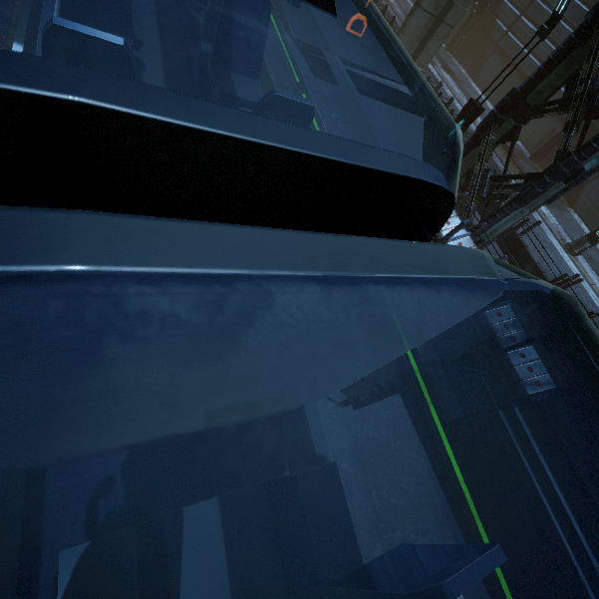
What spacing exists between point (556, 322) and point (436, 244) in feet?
41.5

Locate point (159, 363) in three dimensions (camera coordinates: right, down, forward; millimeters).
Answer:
(-468, 213, 1064)

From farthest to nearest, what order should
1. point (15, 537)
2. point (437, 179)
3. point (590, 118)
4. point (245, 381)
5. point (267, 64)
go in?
1. point (590, 118)
2. point (267, 64)
3. point (15, 537)
4. point (245, 381)
5. point (437, 179)

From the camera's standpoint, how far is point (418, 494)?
709 cm

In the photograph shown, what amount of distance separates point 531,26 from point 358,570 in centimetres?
3021

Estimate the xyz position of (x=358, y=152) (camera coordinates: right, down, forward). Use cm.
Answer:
(21, -53, 115)

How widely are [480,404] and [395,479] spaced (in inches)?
132

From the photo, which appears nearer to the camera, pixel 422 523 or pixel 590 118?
pixel 422 523

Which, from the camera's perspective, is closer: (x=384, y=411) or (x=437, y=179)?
(x=437, y=179)

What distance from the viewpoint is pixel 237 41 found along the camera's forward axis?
3064 millimetres

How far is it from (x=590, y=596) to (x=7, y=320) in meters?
7.53

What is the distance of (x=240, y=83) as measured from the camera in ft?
10.5

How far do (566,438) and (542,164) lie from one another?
855 inches

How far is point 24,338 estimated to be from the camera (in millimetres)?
691

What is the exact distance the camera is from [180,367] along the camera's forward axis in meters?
1.16

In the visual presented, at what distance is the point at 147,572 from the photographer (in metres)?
1.51

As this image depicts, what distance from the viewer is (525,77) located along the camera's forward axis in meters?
20.9

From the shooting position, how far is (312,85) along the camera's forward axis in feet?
41.9

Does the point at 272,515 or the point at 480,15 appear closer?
the point at 272,515

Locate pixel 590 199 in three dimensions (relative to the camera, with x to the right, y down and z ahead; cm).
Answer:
(1647, -566, 1829)

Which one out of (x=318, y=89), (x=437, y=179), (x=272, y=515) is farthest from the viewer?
(x=318, y=89)

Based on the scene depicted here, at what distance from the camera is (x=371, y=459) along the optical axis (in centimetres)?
699

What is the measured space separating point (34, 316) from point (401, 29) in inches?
702
